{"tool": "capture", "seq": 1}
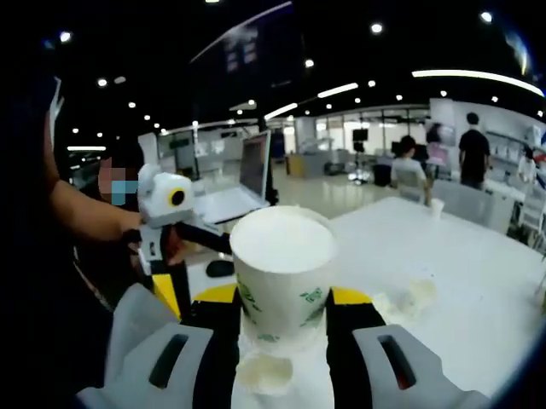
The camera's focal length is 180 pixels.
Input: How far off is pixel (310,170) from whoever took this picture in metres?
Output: 5.97 meters
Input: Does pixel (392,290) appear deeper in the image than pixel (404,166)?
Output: No
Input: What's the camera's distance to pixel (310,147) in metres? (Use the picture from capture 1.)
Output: 6.28 meters
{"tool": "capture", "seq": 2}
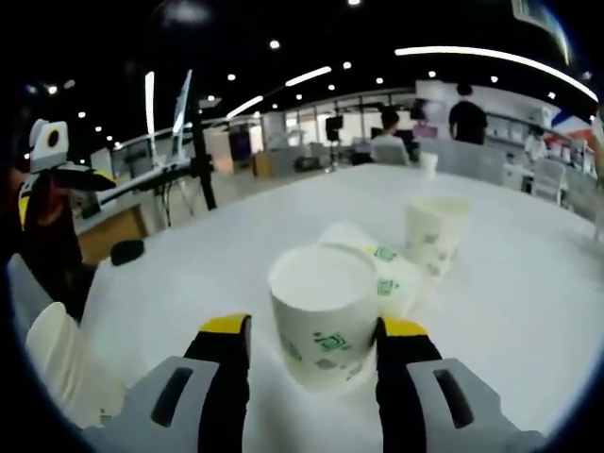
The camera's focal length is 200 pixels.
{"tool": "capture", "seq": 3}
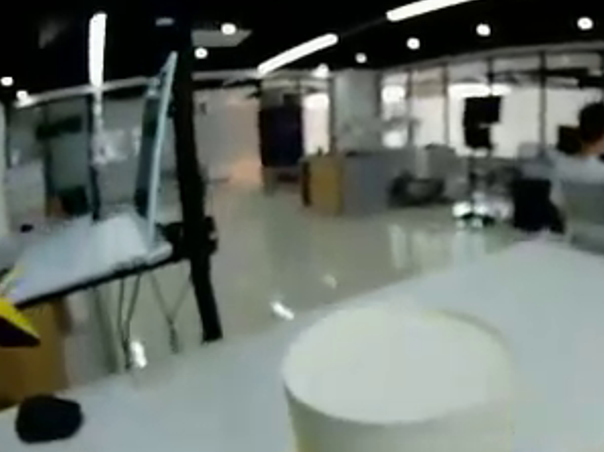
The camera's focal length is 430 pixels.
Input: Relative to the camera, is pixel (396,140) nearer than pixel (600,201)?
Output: No
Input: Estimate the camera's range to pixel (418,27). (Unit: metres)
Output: 6.35 meters
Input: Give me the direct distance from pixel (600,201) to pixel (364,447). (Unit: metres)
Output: 2.47 meters
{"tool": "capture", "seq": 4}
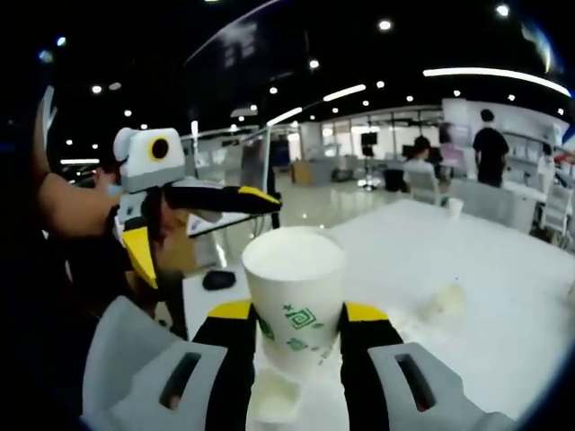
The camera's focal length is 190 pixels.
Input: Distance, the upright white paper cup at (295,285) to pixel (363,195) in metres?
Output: 5.07 meters
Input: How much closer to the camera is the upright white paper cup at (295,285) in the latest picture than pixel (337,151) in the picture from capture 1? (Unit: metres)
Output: 6.41 meters
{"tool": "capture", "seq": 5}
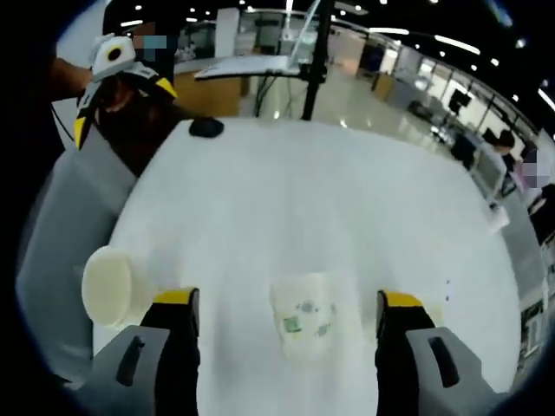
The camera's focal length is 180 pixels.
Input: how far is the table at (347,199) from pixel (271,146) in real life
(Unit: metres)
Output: 0.21 meters
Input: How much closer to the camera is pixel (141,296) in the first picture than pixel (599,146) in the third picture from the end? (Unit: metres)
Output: 1.67 meters
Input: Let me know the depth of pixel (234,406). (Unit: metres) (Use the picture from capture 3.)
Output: 0.44 meters
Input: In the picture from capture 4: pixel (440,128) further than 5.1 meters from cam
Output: No
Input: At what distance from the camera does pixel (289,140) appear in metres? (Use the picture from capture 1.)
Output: 6.79 meters
